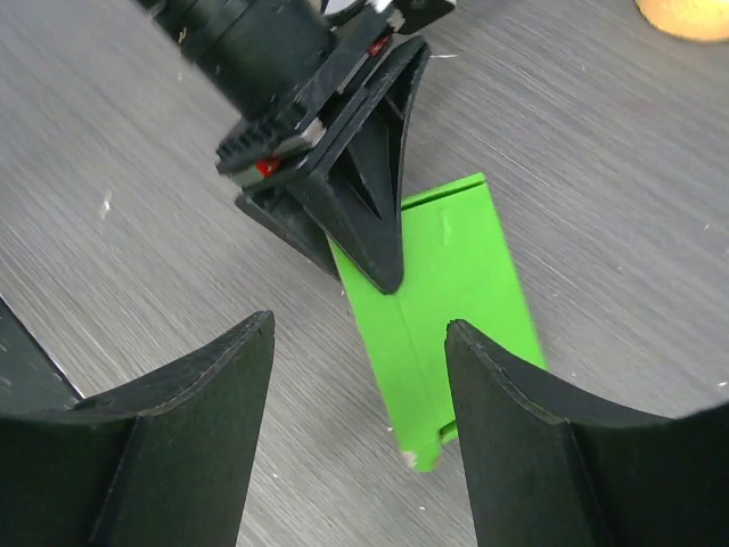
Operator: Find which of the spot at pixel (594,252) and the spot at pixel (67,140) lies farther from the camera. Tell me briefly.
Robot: the spot at pixel (67,140)
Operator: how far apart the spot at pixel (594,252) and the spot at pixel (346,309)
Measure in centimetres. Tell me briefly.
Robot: About 17.5 cm.
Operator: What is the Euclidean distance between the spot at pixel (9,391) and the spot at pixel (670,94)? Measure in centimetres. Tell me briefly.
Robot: It's about 52.7 cm.
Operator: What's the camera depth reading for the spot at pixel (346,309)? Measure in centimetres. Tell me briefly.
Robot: Maybe 30.6 cm.
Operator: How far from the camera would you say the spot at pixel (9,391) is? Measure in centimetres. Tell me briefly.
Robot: Approximately 30.3 cm.
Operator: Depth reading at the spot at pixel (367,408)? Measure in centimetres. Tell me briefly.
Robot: 28.6 cm, roughly.
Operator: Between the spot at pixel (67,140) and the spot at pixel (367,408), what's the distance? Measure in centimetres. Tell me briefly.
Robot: approx 32.4 cm
